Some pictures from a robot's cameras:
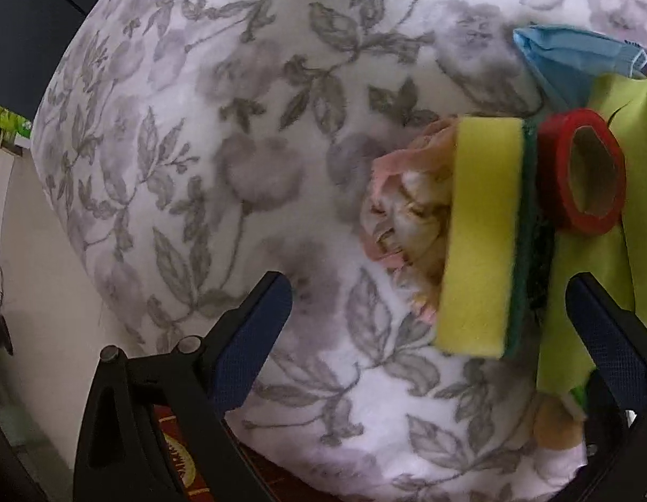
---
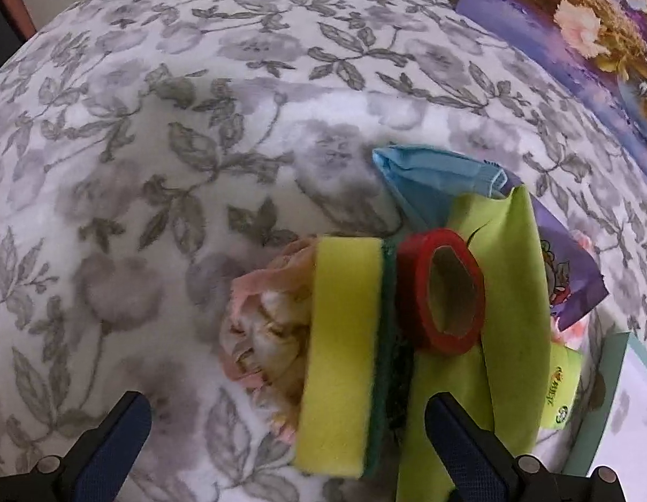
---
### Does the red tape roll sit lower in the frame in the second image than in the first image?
yes

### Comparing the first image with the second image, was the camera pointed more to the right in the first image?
no

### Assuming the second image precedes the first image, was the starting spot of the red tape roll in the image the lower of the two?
yes

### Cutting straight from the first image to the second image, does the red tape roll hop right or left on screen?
left

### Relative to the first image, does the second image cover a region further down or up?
up

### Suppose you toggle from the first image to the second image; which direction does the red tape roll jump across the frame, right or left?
left

